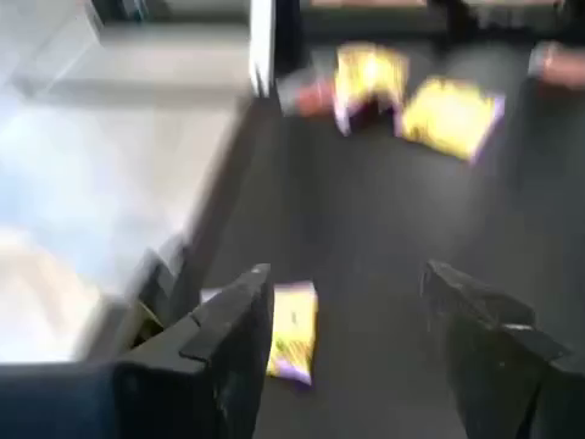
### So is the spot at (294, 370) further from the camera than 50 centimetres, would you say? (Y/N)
N

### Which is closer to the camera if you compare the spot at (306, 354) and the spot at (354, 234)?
the spot at (306, 354)

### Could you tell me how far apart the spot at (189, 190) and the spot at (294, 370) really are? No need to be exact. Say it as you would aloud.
one hundred thirty-one centimetres

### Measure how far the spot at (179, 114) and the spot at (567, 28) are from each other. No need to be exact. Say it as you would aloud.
one hundred sixty-one centimetres

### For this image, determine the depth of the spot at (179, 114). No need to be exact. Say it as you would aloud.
one hundred eighty centimetres

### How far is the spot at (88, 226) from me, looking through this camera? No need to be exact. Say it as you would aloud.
one hundred forty-five centimetres

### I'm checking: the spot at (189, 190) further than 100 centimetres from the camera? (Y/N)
Y

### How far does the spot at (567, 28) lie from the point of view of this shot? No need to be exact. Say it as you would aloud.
forty-three centimetres

